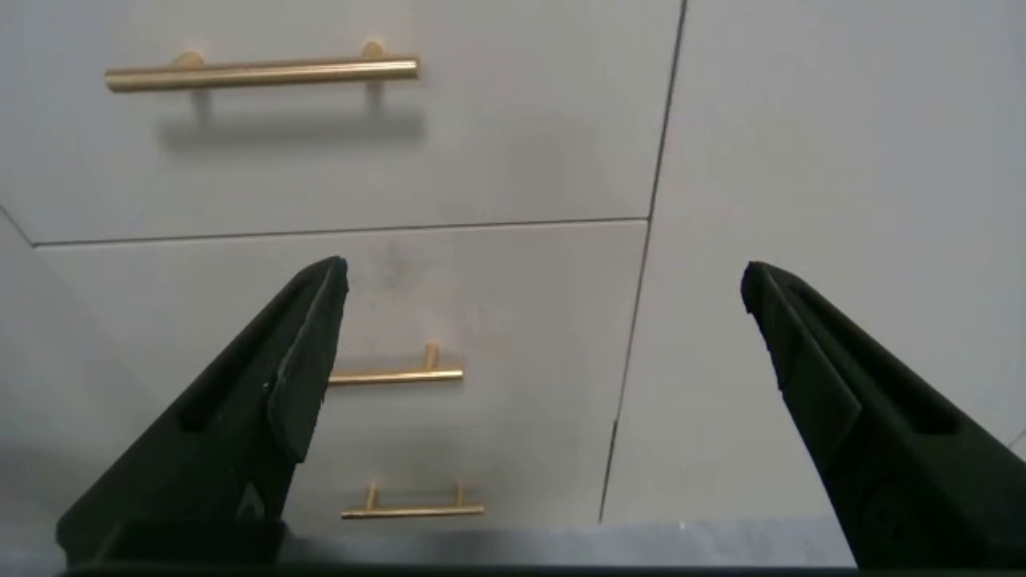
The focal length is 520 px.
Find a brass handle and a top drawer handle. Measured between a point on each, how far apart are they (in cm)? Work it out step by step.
Brass handle: at (372, 512), depth ~ 59.4 cm
Top drawer handle: at (189, 74), depth ~ 26.0 cm
Gap across the image ~ 36.5 cm
Depth gap = 59.4 - 26.0 = 33.4 cm
Straight-line distance = sqrt(gap across the image**2 + depth gap**2) = sqrt(36.5**2 + 33.4**2) = 49.5 cm
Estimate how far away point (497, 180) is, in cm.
34.0
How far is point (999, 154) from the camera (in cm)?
35.4
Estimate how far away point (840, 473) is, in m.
0.09
